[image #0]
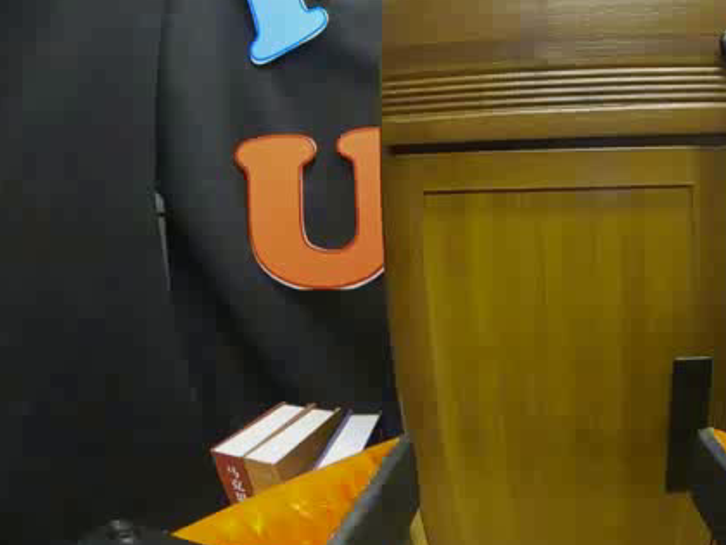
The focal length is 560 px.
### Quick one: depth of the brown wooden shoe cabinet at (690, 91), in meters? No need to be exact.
approximately 0.33 meters

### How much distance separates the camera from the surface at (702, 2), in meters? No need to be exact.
approximately 0.31 meters

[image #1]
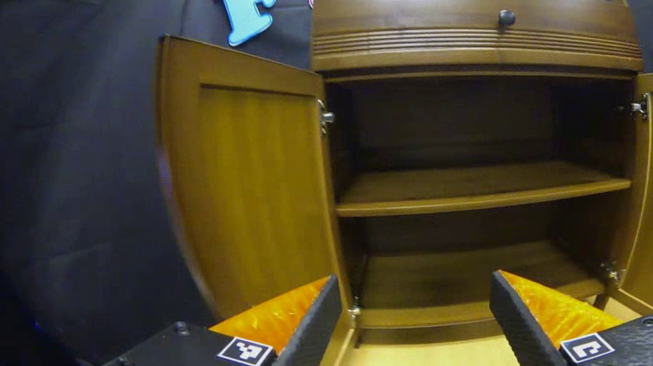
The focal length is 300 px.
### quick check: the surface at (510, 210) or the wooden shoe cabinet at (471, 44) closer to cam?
the wooden shoe cabinet at (471, 44)

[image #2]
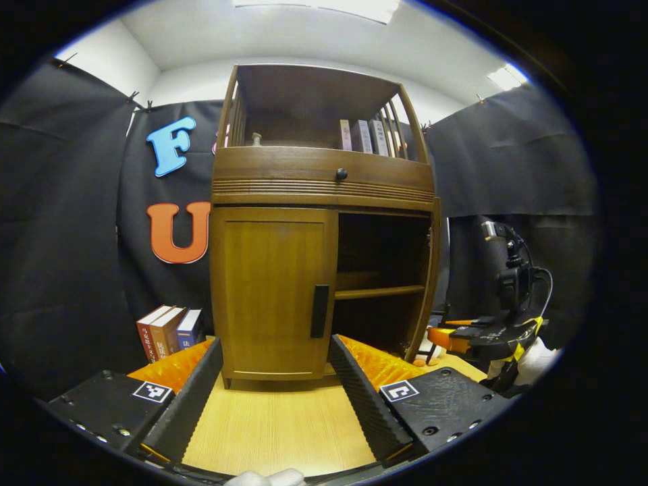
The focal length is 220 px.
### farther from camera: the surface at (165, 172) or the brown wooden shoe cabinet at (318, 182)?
the surface at (165, 172)

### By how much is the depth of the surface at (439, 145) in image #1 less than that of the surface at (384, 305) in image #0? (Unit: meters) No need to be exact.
0.23 meters

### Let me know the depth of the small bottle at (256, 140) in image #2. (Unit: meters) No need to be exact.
approximately 0.76 meters

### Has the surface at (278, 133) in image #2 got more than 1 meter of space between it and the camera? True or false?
false

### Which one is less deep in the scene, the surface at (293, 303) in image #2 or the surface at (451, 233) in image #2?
the surface at (293, 303) in image #2

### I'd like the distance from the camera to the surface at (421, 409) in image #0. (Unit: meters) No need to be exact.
approximately 0.46 meters

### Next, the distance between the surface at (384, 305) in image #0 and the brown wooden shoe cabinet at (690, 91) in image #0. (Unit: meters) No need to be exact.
approximately 0.68 meters

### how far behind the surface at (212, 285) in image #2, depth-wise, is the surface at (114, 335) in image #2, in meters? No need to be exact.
approximately 0.09 meters

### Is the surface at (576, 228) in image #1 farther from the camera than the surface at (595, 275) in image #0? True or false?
true

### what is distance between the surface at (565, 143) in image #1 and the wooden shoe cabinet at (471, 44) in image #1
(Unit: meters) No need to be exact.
approximately 0.47 meters

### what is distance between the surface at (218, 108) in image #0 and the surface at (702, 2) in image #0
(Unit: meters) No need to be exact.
approximately 0.84 meters

